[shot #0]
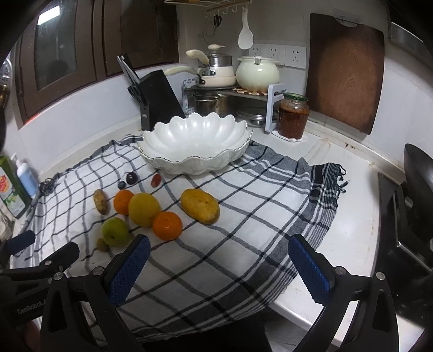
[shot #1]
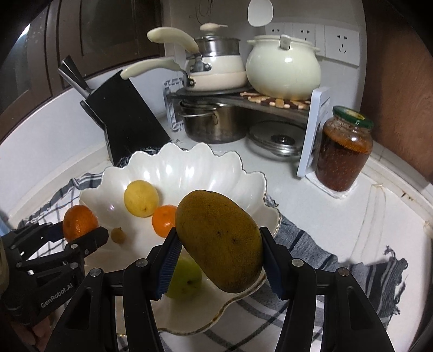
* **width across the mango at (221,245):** 4.7 centimeters
